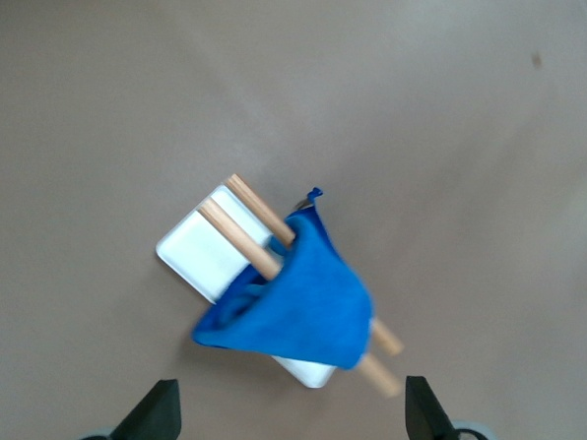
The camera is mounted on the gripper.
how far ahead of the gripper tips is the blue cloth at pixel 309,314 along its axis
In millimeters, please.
140
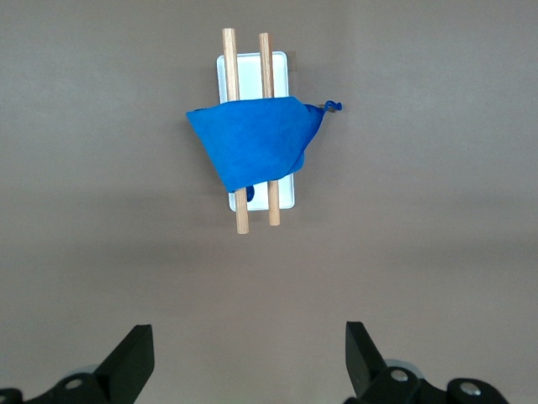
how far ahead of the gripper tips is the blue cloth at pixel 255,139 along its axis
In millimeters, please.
227
